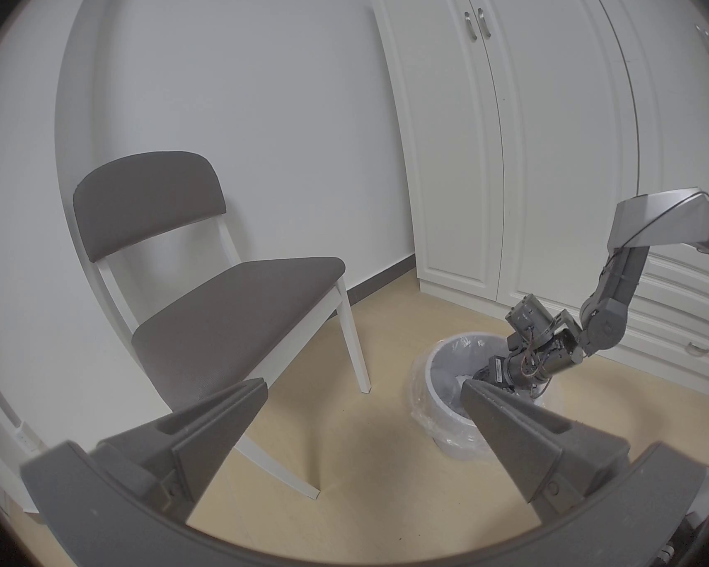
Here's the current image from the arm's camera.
Determine whether the spot at pixel column 212, row 270 or the spot at pixel column 324, row 265 is closer to the camera. -> the spot at pixel column 324, row 265
Which is closer: the spot at pixel column 267, row 419, the spot at pixel column 438, row 256? -> the spot at pixel column 267, row 419
What's the range from the camera to the spot at pixel column 281, row 137? Report lengths in mm. Spell it out. -> six hundred seventy-four millimetres
